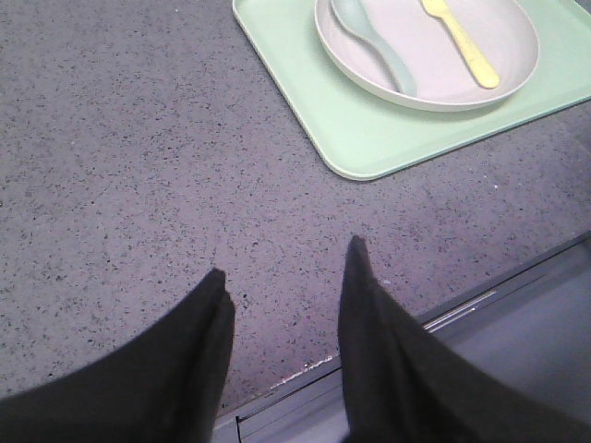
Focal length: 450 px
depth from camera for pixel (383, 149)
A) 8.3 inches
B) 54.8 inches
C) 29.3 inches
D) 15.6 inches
D
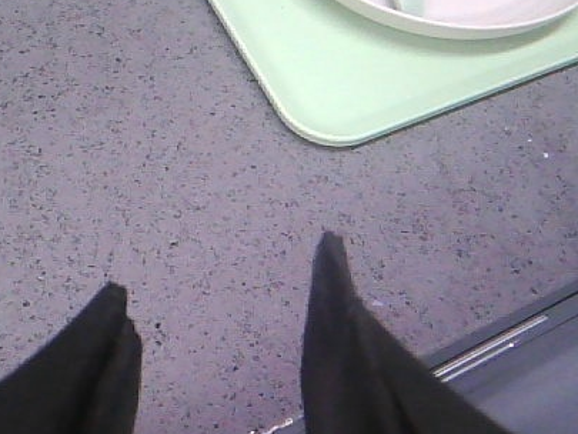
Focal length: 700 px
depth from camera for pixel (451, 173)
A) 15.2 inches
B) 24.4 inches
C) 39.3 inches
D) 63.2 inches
A
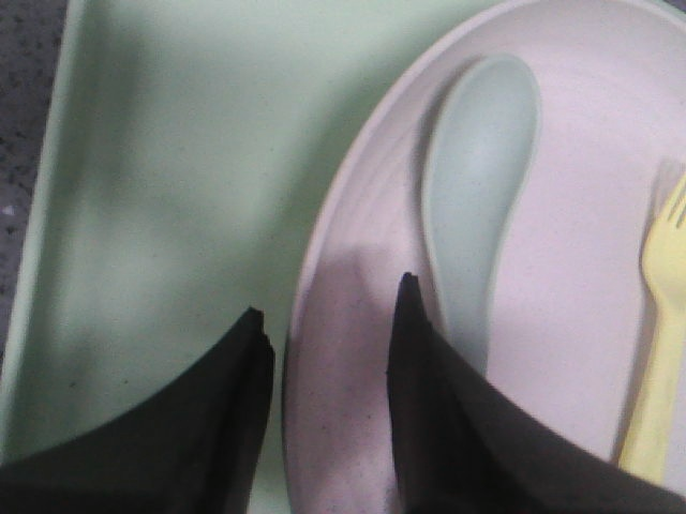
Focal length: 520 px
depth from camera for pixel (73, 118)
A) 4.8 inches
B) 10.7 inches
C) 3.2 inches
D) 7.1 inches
A
